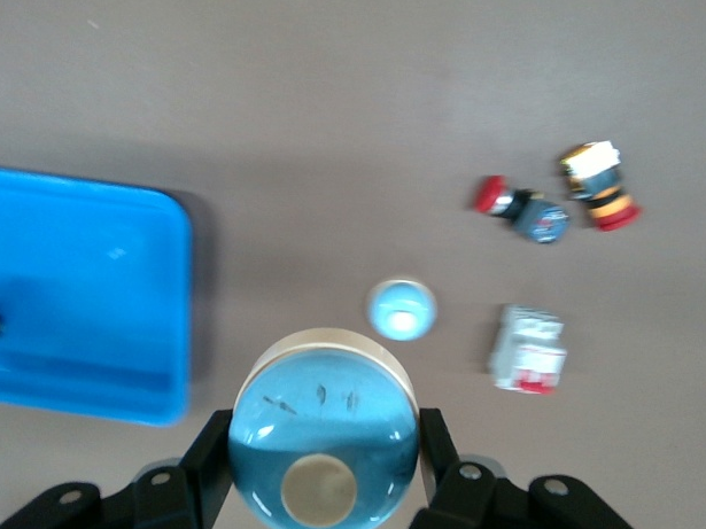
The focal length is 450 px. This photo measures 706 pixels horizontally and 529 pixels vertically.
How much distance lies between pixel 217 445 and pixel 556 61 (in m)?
0.410

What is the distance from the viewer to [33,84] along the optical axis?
43.2 cm

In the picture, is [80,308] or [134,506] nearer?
[134,506]

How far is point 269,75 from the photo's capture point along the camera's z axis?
412 mm

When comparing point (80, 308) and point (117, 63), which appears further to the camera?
point (80, 308)

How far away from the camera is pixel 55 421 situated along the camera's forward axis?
1.785 feet

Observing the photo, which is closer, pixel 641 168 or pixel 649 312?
pixel 641 168

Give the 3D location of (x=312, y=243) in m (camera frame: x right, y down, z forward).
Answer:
(-0.041, -0.021, 0.453)

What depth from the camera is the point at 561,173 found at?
16.28 inches

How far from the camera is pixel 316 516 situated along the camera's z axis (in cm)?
11.6

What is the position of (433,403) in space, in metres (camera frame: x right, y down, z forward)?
(0.089, 0.154, 0.492)

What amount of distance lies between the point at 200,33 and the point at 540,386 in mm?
449

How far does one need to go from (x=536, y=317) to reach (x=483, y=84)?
0.222m

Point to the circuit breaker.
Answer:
(528, 350)

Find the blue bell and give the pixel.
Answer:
(324, 448)

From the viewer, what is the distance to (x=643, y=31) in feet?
1.235

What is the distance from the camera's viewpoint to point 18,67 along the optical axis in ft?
1.405

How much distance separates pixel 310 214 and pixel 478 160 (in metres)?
0.169

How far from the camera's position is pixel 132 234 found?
18.16 inches
